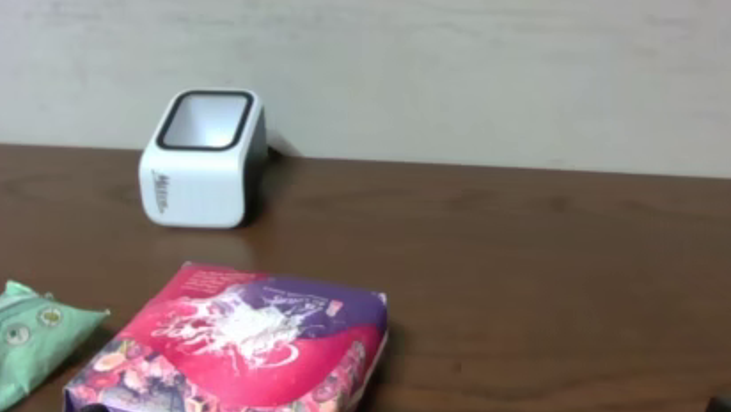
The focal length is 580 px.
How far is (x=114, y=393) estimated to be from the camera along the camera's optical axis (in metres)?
0.257

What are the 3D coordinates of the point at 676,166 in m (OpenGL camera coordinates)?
(0.309, 0.040, -0.556)

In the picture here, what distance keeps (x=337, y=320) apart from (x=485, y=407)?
97mm

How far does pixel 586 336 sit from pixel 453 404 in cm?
10.6

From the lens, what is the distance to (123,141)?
2.137 feet

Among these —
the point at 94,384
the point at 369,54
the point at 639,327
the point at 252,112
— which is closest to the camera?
the point at 94,384

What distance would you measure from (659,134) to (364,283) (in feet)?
1.101

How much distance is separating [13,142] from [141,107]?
0.175m

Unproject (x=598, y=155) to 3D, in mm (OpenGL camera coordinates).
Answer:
(233, 50, -565)

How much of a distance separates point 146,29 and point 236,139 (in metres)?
0.191

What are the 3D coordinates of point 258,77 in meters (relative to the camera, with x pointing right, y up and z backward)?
(-0.106, 0.127, -0.591)

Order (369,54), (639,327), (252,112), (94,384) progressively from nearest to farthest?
(94,384), (639,327), (252,112), (369,54)

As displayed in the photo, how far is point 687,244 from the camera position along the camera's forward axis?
0.448 m

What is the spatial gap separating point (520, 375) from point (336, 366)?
0.125 metres

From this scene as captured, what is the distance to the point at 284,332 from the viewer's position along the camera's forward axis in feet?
0.922

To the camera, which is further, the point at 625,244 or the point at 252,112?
the point at 252,112

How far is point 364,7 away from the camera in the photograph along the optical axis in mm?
543

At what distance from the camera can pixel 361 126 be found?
59.7 cm

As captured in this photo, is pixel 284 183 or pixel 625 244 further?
pixel 284 183

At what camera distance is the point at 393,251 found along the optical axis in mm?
457

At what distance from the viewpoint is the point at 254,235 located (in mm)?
489

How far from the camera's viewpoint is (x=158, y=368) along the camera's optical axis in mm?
266
